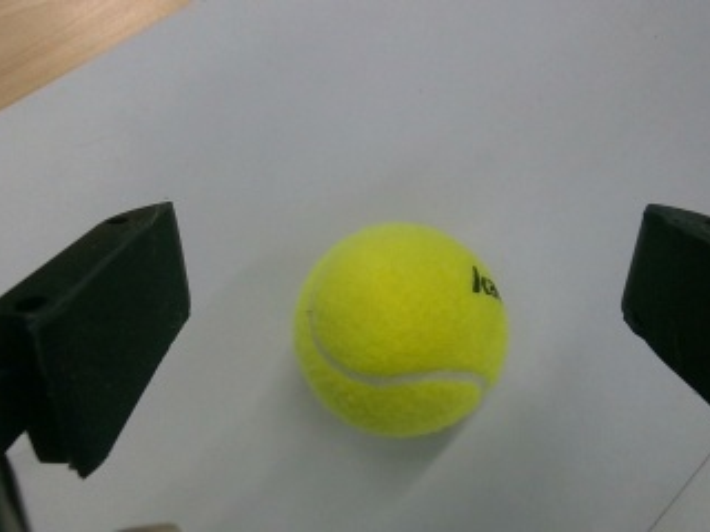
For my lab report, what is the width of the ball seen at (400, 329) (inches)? About 2.4 inches
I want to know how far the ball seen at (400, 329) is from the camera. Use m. About 0.123 meters
